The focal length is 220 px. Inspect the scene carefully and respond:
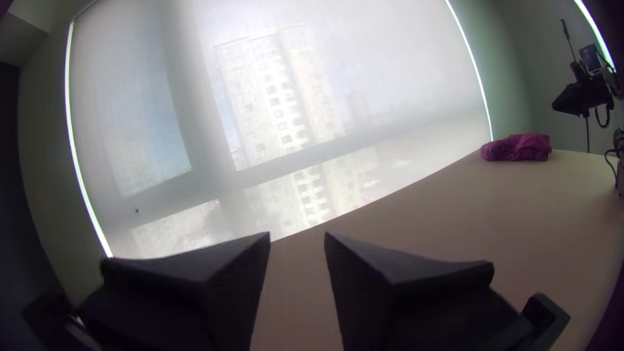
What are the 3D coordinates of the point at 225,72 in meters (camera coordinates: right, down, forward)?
(-0.219, -0.332, 0.611)

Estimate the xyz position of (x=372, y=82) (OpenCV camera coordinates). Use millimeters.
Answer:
(271, -348, 713)

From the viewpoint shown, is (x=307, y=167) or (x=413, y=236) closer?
(x=413, y=236)

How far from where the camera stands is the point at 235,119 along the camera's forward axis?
64.4cm

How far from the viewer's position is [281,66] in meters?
0.645

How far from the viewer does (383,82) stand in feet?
2.364

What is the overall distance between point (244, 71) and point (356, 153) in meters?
0.453

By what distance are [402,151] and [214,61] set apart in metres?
0.719

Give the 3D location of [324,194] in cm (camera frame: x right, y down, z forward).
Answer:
(9.2, 4.6, 72.7)

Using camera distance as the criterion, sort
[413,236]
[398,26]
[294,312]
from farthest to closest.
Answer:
[398,26]
[413,236]
[294,312]

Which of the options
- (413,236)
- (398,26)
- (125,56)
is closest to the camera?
(413,236)

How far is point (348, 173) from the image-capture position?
73.5 centimetres

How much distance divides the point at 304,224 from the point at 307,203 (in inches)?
2.84

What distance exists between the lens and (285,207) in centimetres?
70.8

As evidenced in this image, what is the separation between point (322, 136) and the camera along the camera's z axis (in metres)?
0.704

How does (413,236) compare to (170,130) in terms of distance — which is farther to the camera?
(170,130)

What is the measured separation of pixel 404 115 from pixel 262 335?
2.684 ft

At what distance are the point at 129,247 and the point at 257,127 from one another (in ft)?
2.063

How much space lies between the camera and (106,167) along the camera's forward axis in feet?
1.863

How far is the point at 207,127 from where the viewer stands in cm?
62.9

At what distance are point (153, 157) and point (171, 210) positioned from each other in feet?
0.588

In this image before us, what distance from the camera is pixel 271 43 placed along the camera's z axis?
0.624m

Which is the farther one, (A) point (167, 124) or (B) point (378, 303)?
(A) point (167, 124)
